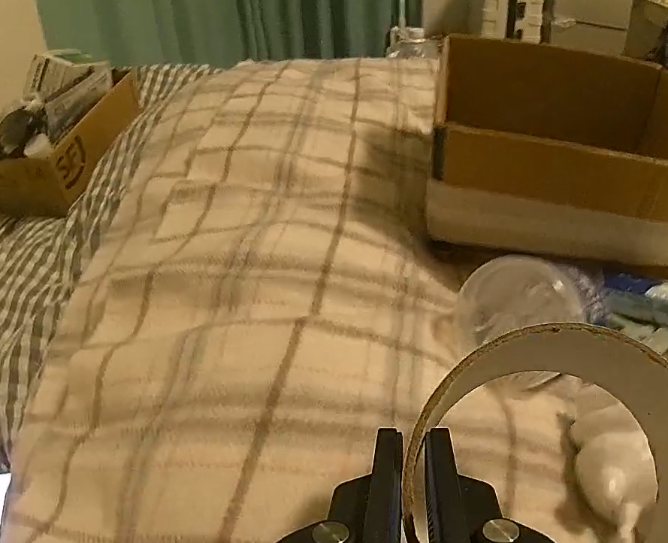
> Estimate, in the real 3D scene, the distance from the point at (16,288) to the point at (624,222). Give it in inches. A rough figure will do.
21 in
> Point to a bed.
(246,292)
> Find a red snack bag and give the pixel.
I can't see the red snack bag here.
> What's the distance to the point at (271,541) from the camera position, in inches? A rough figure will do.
5 in
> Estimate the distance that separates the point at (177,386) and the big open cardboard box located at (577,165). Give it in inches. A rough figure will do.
10 in
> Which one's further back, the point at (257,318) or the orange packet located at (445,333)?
I can't find the orange packet in this picture.
